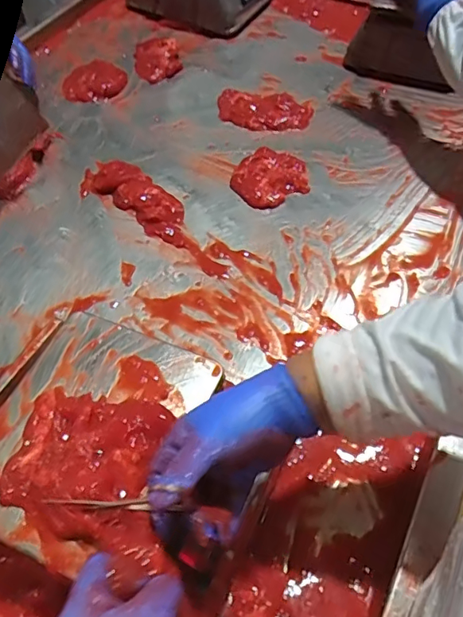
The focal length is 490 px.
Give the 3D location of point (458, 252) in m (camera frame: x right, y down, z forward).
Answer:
(0.331, -0.082, 0.715)

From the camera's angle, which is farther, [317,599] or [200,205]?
[200,205]

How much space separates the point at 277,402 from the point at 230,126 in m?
0.675

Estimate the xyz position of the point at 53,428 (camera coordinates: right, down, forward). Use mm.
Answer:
(-167, 113, 461)

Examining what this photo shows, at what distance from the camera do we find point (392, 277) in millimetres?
699

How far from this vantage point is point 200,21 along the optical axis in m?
1.080

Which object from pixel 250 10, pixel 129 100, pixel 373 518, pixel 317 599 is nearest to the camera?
pixel 317 599

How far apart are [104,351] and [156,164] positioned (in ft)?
1.465

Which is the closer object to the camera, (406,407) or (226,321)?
(406,407)

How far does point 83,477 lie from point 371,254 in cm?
50.2

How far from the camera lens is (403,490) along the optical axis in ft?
1.744

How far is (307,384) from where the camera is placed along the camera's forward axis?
37.9 centimetres

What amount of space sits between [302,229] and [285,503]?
41.4 cm

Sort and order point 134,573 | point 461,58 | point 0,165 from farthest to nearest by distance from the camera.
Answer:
point 0,165 → point 461,58 → point 134,573

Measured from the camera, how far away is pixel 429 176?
0.796 metres

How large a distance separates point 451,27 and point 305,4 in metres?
0.537

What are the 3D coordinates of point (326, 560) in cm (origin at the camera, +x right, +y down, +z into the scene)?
(9.8, 25.9, 50.5)

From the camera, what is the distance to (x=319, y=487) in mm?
545

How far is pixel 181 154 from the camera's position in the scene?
2.869 ft

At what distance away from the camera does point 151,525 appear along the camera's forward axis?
0.382 m

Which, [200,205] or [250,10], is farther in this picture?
[250,10]

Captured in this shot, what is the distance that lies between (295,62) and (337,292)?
1.894ft

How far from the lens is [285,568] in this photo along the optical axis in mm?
501
